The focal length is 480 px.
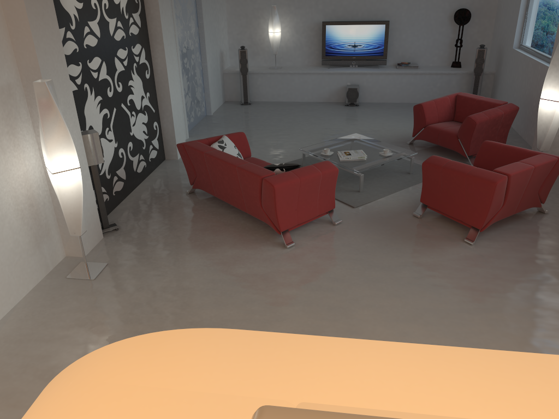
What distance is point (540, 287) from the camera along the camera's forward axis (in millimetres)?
4179

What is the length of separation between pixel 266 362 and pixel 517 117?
327 inches

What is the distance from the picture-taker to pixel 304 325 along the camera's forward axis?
3.81 m

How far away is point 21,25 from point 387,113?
22.6ft

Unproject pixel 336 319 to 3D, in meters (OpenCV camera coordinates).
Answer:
(0.45, 0.88, 3.86)

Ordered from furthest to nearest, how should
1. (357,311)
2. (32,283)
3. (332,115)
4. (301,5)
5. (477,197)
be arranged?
(301,5), (332,115), (477,197), (32,283), (357,311)

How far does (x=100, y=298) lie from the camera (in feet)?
13.7

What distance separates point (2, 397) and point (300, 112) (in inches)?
294

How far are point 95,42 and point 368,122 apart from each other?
5104 millimetres

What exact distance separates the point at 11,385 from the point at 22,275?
116 centimetres

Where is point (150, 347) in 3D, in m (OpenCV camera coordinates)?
(-0.30, 0.33, 1.14)

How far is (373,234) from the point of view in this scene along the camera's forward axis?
5.08 m

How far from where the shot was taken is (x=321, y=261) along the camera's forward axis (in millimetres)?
4645

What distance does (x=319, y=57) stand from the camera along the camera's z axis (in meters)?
10.5

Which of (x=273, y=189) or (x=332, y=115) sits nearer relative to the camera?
(x=273, y=189)

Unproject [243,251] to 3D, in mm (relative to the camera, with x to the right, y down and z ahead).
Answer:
(-363, 418, 4847)

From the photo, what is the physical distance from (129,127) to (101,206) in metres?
1.38

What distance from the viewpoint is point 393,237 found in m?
5.02

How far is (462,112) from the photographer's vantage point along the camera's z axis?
24.2 ft

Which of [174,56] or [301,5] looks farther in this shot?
[301,5]

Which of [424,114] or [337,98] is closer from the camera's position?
[424,114]

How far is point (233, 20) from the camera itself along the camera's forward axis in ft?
34.2

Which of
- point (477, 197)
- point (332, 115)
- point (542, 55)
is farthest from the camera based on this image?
point (332, 115)
